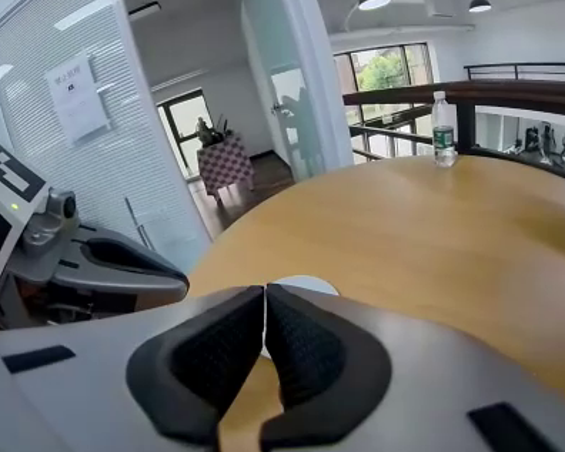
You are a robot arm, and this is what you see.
I need the depth offset of the surface at <217, 116> relative to the surface at <316, 207>, please. Tell me briefly.
About 2.970m.
I need the depth offset of the surface at <428, 113> relative to the surface at <337, 263>, please. Tell me briefly.
About 4.328m.
I need the depth offset of the surface at <244, 36> relative to the surface at <404, 101>, please. Tell me briefly.
About 1.797m.
I want to know how far the surface at <161, 197> is from the camera. Tell me briefly.
Somewhere near 1.179m.
